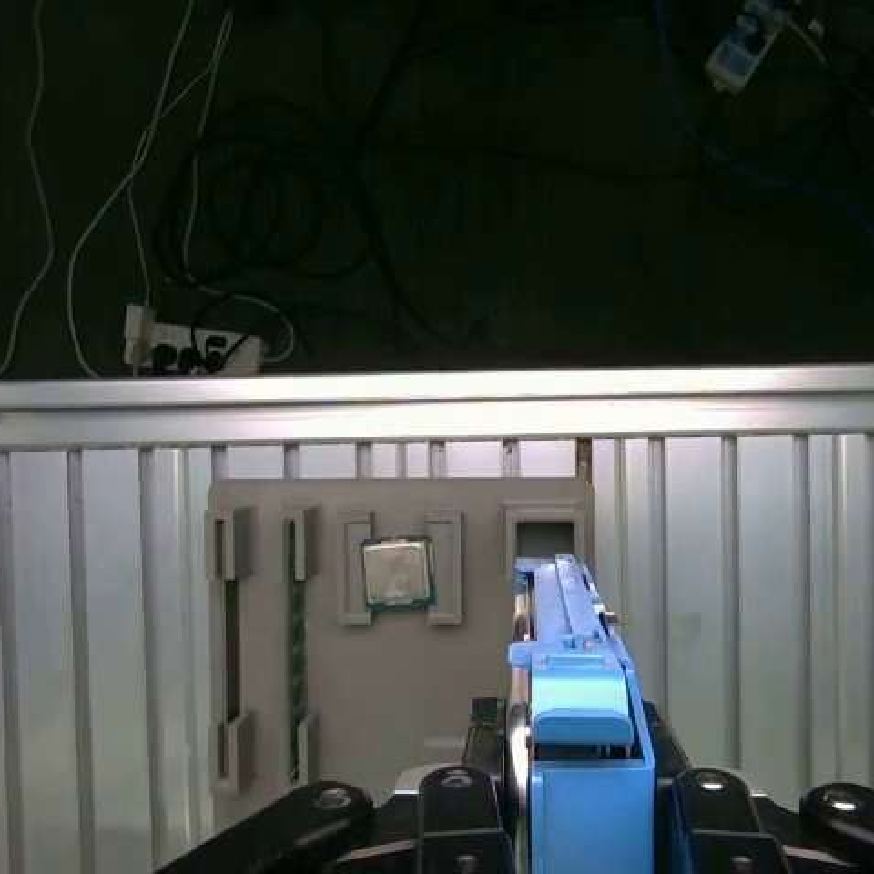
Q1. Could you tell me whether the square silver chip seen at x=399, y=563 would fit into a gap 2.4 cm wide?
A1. no

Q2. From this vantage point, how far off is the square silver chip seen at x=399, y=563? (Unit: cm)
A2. The camera sees the square silver chip seen at x=399, y=563 at a depth of 37.1 cm.

